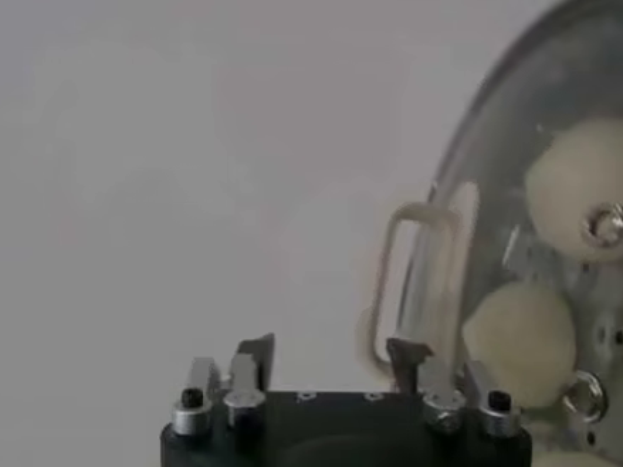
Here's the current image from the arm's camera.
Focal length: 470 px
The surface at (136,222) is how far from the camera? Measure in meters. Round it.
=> approx. 0.56 meters
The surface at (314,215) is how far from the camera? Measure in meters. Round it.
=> approx. 0.58 meters
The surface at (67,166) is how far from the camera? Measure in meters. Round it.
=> approx. 0.55 meters
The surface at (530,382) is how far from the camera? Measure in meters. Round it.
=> approx. 0.26 meters
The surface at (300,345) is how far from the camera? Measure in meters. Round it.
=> approx. 0.57 meters
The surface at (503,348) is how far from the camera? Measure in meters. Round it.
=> approx. 0.27 meters
